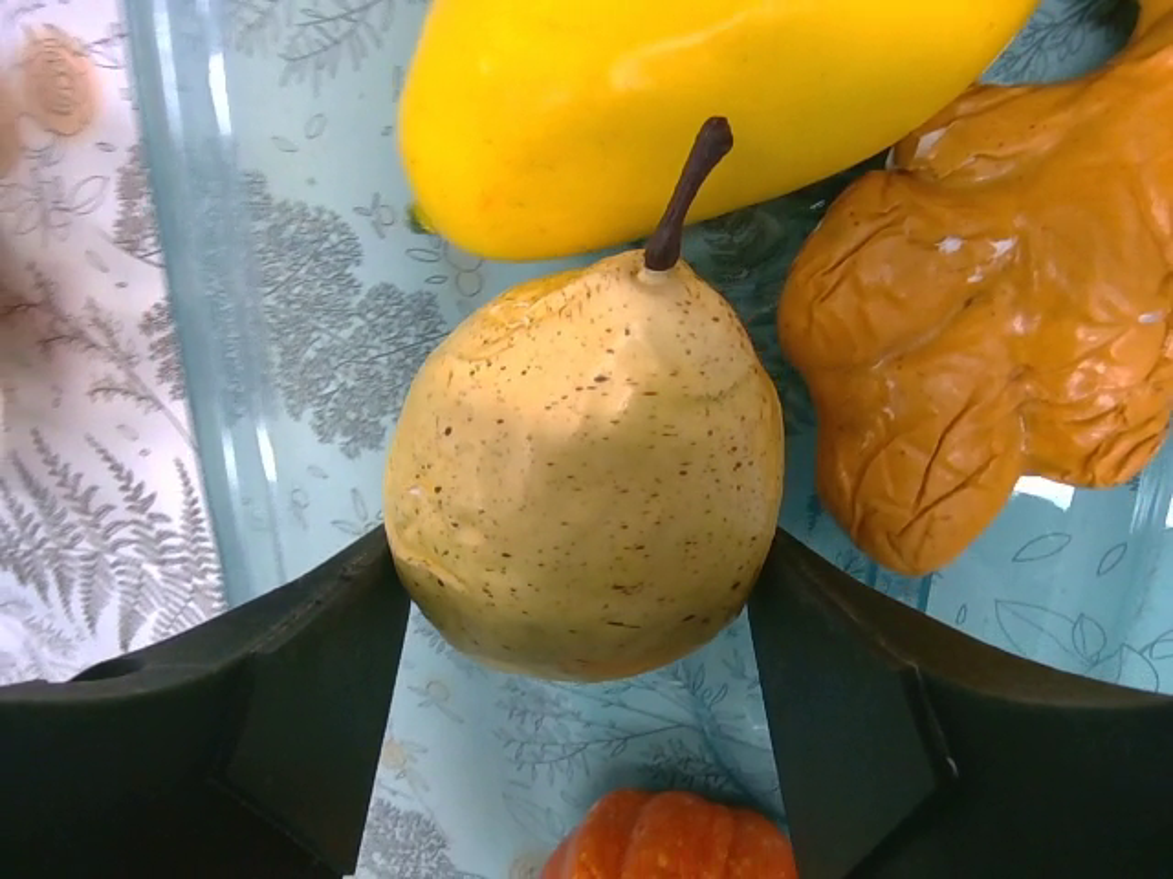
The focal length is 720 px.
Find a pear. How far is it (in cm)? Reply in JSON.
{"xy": [583, 495], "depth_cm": 10.2}
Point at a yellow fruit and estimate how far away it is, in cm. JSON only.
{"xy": [699, 103], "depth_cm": 10.4}
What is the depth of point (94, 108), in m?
0.212
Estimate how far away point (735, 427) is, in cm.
10.6
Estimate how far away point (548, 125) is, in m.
0.111
